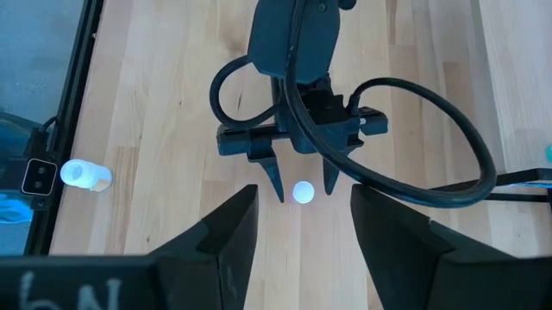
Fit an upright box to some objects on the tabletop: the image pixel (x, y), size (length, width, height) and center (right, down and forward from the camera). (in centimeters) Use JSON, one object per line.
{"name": "white plastic bottle", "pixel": [80, 173], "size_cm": [3.3, 3.0, 6.4], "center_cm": [-24.1, 2.9, 35.8]}
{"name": "white round cap", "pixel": [79, 173], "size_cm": [3.3, 2.9, 6.4], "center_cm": [-24.2, 2.9, 35.8]}

